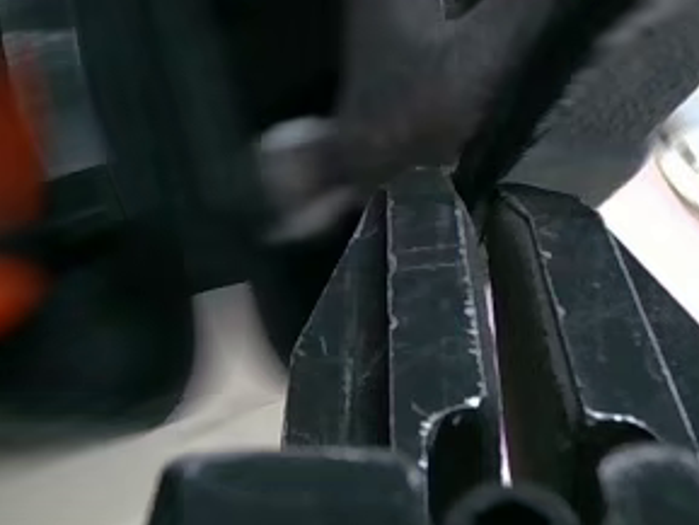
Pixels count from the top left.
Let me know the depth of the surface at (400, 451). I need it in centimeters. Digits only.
6.4

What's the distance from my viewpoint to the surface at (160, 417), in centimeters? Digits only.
16.8

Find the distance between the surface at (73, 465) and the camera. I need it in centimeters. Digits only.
16.6

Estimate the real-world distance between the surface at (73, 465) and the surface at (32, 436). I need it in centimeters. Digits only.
0.9

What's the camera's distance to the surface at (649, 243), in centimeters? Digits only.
40.3

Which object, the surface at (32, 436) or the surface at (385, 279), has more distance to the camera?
surface at (32, 436)

